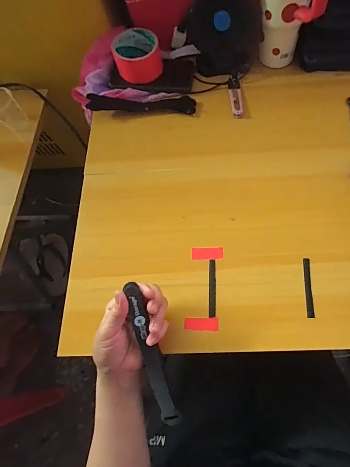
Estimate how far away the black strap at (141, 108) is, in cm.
52.3
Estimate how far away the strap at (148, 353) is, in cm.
35.3
